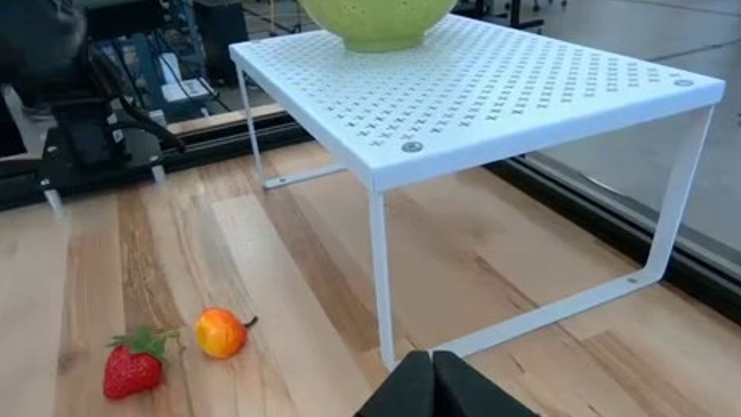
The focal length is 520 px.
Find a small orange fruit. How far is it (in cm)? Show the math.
Pixel: (217, 333)
Edge pixels: (195, 326), (244, 341)
Span in pixels = sqrt((244 - 195)^2 + (341 - 326)^2) = 51 px
Real span: about 3.2 cm
Distance = focal length * real span / span in pixels = 520 * 3.2 / 51 = 32.6 cm
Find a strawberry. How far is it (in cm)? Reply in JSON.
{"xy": [133, 369], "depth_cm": 30.2}
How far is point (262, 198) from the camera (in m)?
0.519
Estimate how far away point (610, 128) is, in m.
0.276
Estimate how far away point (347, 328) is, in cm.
35.0
